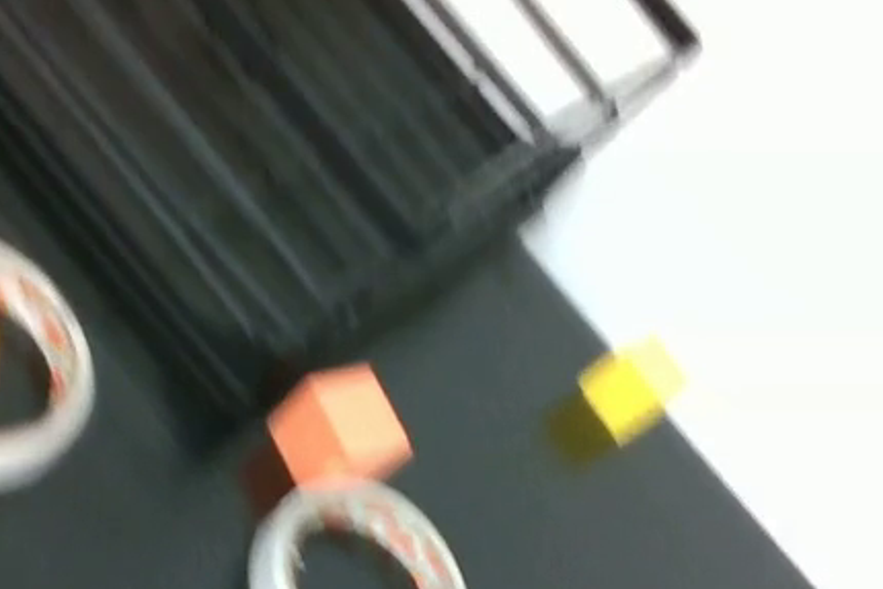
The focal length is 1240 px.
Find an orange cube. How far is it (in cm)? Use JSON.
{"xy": [333, 427], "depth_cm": 50.6}
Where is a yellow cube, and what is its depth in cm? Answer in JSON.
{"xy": [631, 382], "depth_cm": 65.2}
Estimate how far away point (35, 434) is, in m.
0.447
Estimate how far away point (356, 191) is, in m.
0.602
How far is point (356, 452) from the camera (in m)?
0.506
